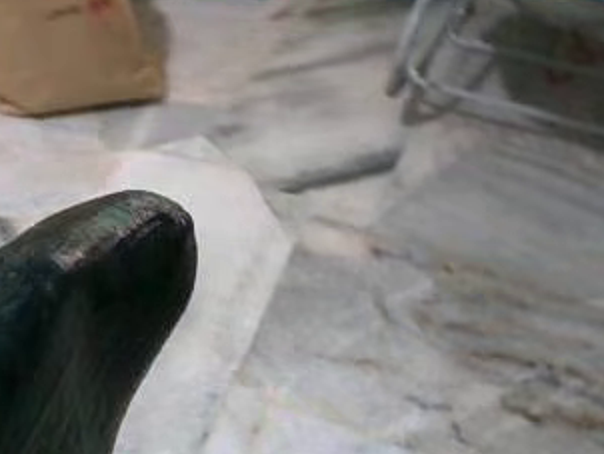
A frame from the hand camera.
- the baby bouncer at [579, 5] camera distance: 106 cm
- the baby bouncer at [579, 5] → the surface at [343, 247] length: 46 cm
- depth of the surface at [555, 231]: 117 cm
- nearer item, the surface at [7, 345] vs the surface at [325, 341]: The surface at [7, 345]
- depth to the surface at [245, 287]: 109 cm
